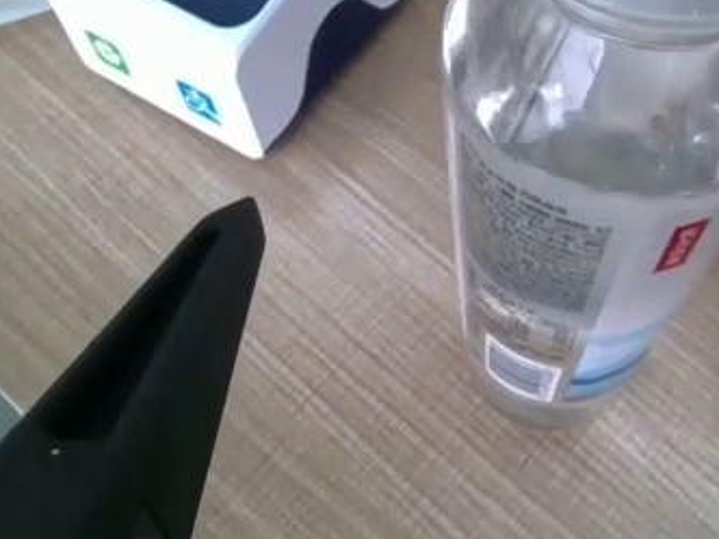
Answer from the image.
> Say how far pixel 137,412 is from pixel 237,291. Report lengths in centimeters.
3.0 cm.
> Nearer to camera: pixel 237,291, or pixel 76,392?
Pixel 76,392.
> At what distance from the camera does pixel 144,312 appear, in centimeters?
9.3 cm.
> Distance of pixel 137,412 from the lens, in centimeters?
8.1 cm.
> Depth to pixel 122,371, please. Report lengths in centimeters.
8.8 cm.
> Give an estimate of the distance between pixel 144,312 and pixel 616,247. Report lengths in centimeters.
6.5 cm.
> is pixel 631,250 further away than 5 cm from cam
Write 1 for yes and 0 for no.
1
